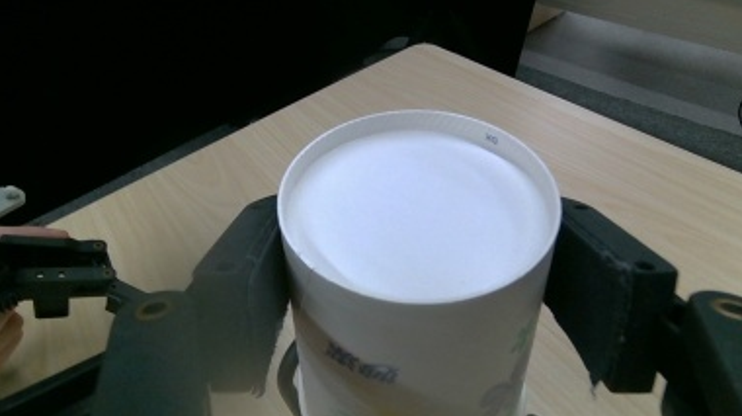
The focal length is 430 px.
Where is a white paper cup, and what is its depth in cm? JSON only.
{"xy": [420, 196], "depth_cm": 8.6}
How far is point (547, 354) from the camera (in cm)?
27.3
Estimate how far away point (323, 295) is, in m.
0.07
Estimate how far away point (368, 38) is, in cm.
104.7
